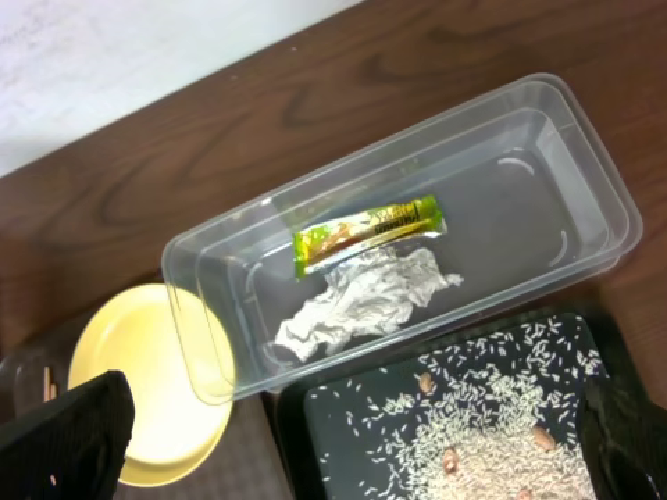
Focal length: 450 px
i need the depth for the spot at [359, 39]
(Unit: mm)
It's roughly 456 millimeters from the lens.
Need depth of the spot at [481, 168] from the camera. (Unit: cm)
Estimated at 39 centimeters.
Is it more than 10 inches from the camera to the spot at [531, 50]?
yes
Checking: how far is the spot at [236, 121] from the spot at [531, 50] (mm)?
About 298 millimeters, straight-line.
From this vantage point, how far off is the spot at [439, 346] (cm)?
Roughly 38 centimeters.
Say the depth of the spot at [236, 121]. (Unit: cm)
Depth: 48 centimeters.
